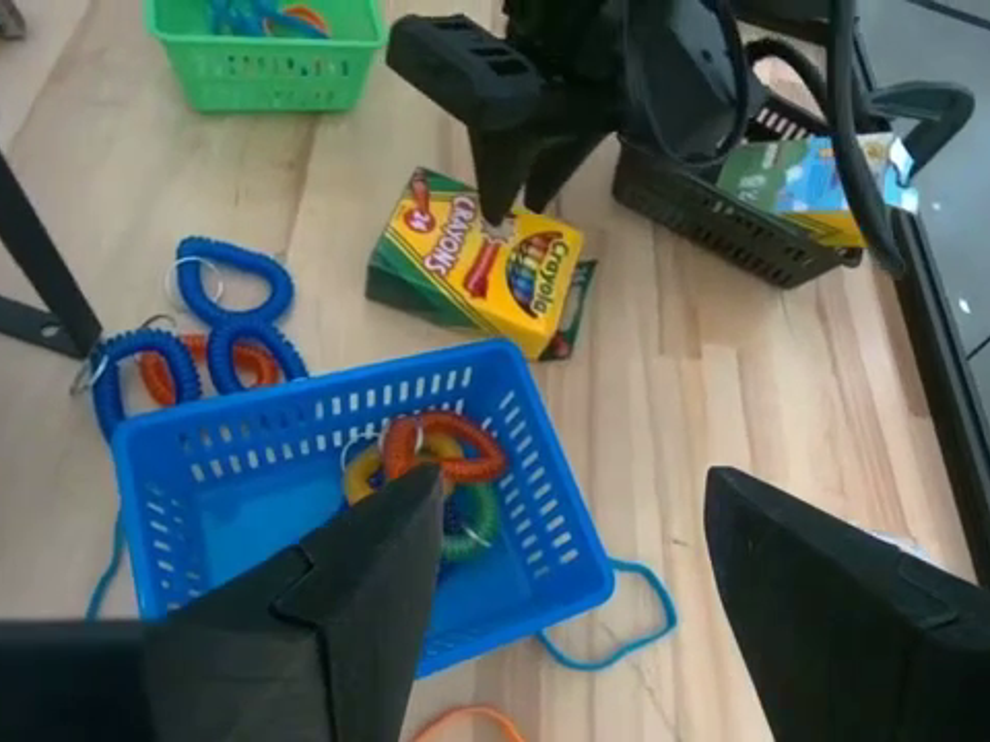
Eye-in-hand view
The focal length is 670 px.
Q: What is the separation between the fingertips and the yellow Crayola crayon box at (481, 281) (inches)? Leave out the unit.
A: 9
Q: How far in front of the end effector tip, along its axis, is the blue coil at (203, 248) (inches)? Leave out the unit.
A: 9
Q: Looking at this frame, should the TCP go left to align with the blue coil at (203, 248)?
A: yes
